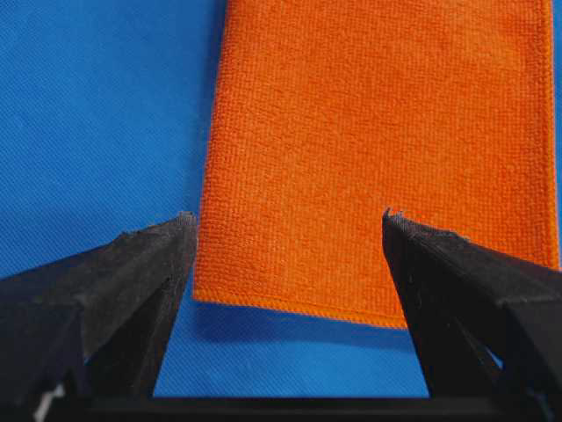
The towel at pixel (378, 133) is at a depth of 241mm.
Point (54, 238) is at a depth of 229mm.
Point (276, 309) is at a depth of 217mm.
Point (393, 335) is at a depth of 226mm.
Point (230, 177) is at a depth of 229mm.
